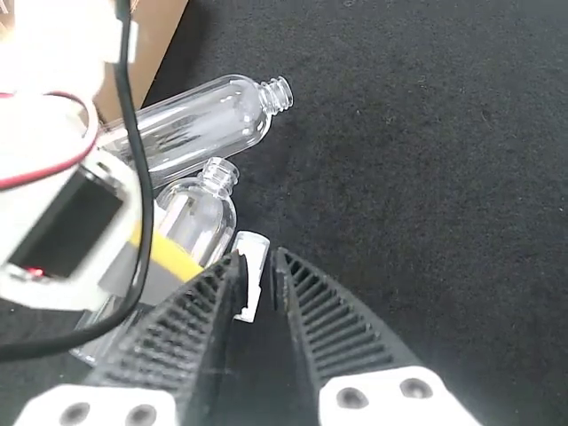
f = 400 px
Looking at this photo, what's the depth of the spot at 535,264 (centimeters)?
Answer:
The spot at 535,264 sits about 20.5 cm away.
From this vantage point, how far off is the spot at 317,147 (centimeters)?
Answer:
Its depth is about 24.4 cm.
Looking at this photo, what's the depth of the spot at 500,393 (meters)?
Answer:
The camera is 0.179 m from the spot at 500,393.
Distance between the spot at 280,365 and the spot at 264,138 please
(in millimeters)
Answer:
132 mm
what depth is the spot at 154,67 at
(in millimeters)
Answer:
About 272 mm.
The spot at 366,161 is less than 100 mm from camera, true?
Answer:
nope
